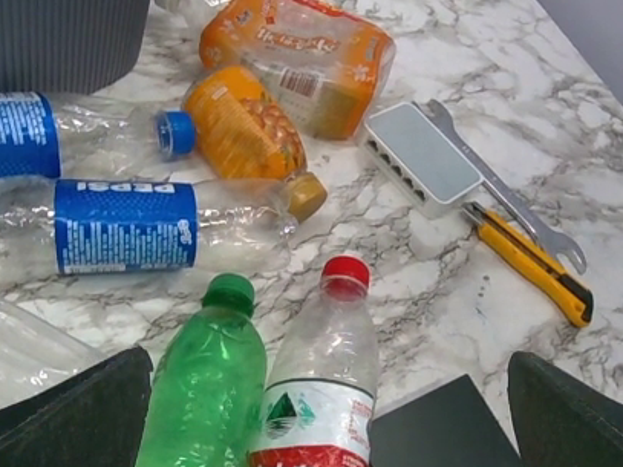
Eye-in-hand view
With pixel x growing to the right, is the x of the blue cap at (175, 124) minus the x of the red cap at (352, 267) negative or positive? negative
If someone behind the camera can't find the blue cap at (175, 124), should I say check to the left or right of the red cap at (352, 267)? left
